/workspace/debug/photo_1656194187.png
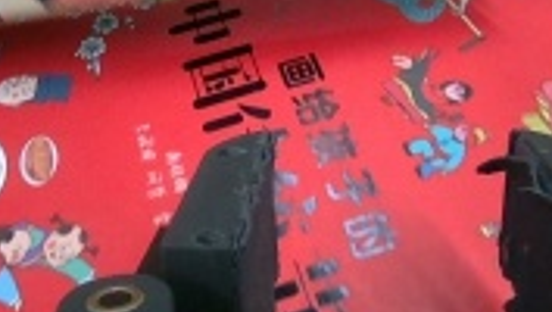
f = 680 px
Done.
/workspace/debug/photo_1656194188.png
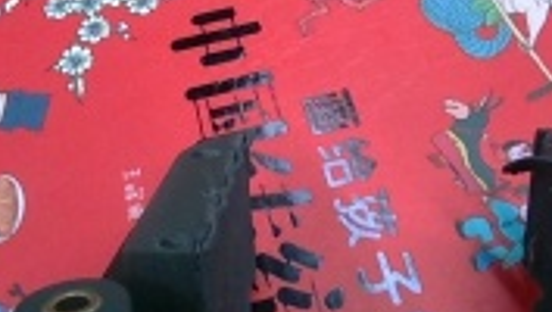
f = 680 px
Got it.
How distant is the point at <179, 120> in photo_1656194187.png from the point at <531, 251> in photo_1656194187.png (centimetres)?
I get 8.8 centimeters.

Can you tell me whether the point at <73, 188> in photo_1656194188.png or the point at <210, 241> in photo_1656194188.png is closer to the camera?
It looks like the point at <210, 241> in photo_1656194188.png is nearer.

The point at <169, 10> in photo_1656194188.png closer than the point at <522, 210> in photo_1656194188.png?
no

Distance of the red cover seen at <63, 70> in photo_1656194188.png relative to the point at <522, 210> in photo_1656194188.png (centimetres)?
That's roughly 9.1 centimeters.

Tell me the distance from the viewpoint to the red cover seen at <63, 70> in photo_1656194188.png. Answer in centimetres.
I'd estimate 13.8 centimeters.

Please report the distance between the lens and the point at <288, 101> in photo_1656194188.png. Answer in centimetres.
About 12.8 centimeters from the camera.

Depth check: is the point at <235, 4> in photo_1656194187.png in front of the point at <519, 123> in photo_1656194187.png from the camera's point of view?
no

